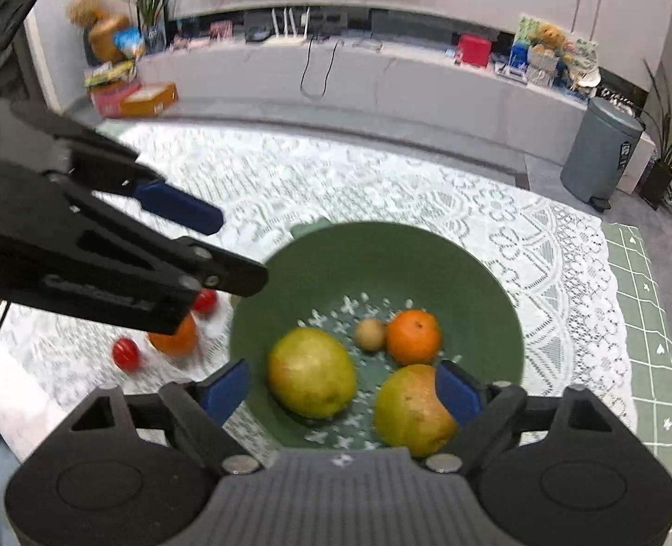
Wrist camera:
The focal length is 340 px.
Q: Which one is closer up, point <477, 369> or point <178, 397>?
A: Between point <477, 369> and point <178, 397>, the one that comes first in depth is point <178, 397>.
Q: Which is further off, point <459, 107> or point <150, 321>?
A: Between point <150, 321> and point <459, 107>, the one that lies farther from the camera is point <459, 107>.
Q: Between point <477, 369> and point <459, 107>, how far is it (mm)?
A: Point <477, 369> lies at a distance from point <459, 107> of about 1381 millimetres.
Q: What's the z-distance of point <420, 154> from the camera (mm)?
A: Measured from the camera, point <420, 154> is 1273 millimetres away.
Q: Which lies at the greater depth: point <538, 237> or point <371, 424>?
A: Between point <538, 237> and point <371, 424>, the one lying at greater depth is point <538, 237>.
